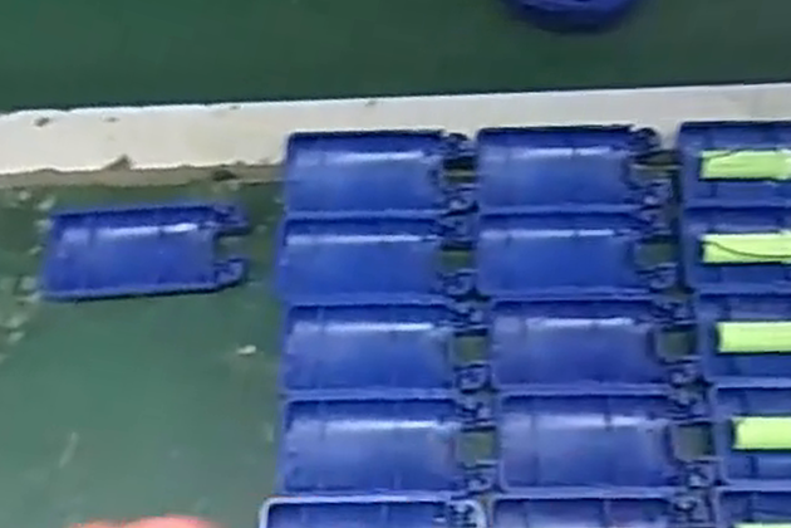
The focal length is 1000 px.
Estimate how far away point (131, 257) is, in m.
0.483
